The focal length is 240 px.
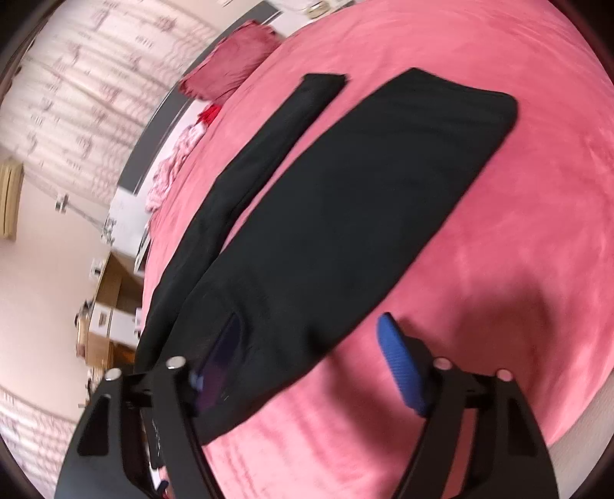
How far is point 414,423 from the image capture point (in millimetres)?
103

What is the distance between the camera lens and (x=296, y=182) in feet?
0.787

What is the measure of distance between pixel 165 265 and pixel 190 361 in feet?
2.260

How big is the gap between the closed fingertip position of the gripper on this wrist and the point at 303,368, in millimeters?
62

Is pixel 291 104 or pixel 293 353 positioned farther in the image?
pixel 291 104

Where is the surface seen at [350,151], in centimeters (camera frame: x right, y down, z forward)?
(4.2, -10.3, 20.8)

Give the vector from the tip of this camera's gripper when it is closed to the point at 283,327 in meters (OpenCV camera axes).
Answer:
(-0.021, 0.021, 0.060)

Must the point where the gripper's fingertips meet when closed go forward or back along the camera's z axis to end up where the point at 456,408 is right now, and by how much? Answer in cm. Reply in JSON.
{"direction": "back", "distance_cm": 8.0}

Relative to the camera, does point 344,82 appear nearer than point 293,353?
No

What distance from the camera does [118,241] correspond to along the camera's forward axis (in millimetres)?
1520

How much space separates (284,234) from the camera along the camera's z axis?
22.4 centimetres

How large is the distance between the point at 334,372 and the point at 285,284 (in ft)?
0.284

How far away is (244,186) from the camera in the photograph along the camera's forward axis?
1.045 feet

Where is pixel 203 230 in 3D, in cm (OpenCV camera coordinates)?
(-15.8, -4.2, 33.3)

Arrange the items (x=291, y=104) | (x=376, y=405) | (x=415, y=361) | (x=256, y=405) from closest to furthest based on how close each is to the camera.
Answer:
(x=415, y=361) < (x=376, y=405) < (x=256, y=405) < (x=291, y=104)

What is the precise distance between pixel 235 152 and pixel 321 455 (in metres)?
0.605

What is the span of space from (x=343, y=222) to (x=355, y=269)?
42mm

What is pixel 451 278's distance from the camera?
12.4cm

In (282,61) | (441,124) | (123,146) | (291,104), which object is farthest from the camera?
(123,146)

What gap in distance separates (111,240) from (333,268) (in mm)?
2131

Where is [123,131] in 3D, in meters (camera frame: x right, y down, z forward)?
(-1.340, -0.925, 1.134)

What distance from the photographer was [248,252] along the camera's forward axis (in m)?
0.252

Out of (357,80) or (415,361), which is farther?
(357,80)

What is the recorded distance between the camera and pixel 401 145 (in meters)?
0.174

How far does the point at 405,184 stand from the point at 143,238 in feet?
6.402

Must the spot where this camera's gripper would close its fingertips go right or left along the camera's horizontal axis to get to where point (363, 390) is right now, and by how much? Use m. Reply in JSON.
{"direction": "right", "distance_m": 0.036}

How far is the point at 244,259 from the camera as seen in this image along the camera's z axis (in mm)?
253
